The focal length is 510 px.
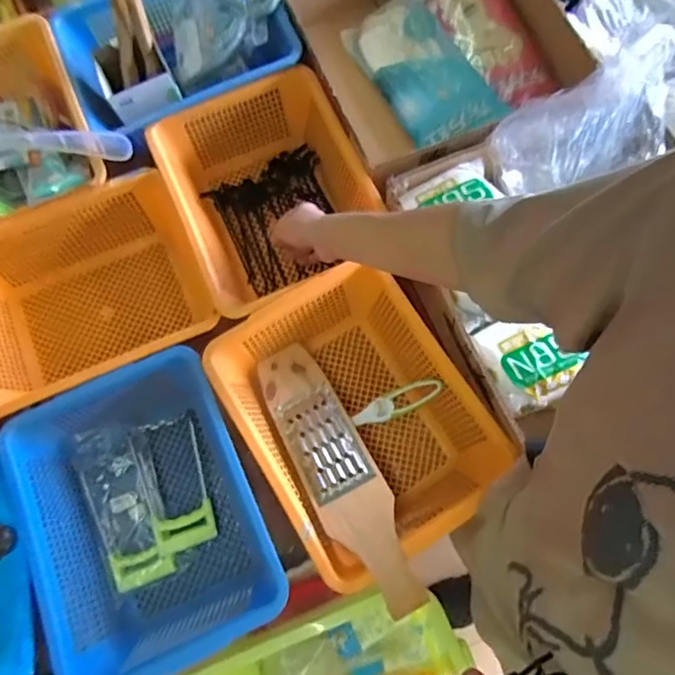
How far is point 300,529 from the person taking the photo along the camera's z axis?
2.089 ft

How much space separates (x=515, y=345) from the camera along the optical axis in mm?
665

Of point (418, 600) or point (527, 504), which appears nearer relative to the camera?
point (527, 504)

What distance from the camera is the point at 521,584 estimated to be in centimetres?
45.6

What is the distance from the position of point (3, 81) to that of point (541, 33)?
38.22 inches

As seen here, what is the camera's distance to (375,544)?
0.616m

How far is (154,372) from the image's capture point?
2.410ft

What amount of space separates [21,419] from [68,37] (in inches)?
25.29

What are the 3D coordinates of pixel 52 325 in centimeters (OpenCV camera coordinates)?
(-49.8, -2.1, 88.7)

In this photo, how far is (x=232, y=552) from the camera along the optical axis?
750mm

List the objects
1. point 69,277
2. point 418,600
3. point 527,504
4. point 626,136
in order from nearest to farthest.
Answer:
point 527,504 < point 418,600 < point 626,136 < point 69,277

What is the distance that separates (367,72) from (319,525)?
31.70 inches

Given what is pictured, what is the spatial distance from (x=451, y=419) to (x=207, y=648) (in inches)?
16.67

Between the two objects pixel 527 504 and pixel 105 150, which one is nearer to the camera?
pixel 527 504

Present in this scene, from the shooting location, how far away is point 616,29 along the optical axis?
2.928 feet

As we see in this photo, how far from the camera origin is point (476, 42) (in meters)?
0.931

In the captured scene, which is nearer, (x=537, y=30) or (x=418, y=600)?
(x=418, y=600)

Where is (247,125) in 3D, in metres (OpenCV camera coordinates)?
(-0.154, -0.362, 0.866)

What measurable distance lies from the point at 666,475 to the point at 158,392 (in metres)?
0.663

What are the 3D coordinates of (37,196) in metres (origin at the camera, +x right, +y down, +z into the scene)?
(-0.464, -0.218, 0.784)

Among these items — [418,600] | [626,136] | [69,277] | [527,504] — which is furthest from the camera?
[69,277]

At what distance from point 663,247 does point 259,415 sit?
1.863 feet

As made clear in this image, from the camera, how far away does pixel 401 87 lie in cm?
91.4
